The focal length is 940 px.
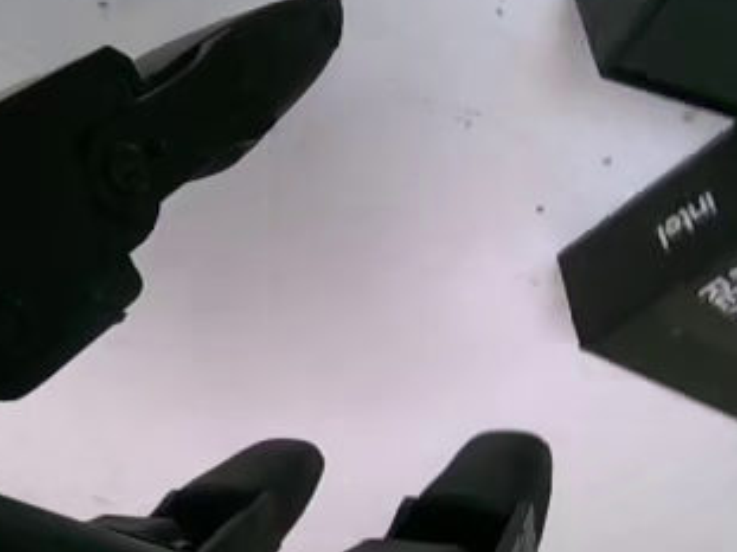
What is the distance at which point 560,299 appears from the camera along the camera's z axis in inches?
13.08

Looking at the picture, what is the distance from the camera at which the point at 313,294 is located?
31.2cm

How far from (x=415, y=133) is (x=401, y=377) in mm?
114

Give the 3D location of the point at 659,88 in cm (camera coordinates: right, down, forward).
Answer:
(6.4, -4.1, 21.8)

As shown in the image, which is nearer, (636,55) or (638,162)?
(636,55)

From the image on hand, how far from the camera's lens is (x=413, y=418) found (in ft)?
1.226

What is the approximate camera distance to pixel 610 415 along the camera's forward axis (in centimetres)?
37.4

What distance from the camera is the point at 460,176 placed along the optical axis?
0.286 m

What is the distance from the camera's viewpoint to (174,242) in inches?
11.37

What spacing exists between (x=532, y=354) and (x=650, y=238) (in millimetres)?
76

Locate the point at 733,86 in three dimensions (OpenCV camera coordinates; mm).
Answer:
(80, -41, 218)

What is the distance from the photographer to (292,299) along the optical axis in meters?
0.313

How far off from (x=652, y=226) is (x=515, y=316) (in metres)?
0.063

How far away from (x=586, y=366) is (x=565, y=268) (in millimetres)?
54

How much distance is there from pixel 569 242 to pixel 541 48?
79mm

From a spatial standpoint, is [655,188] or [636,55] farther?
[655,188]

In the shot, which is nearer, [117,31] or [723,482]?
[117,31]

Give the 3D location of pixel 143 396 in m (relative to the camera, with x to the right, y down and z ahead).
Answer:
(-0.085, 0.046, 0.346)

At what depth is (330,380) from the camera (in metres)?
0.350

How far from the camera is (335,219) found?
28.9 cm

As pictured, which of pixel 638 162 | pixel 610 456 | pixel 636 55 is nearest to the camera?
pixel 636 55

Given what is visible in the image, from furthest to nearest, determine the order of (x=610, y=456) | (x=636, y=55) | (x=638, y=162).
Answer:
1. (x=610, y=456)
2. (x=638, y=162)
3. (x=636, y=55)
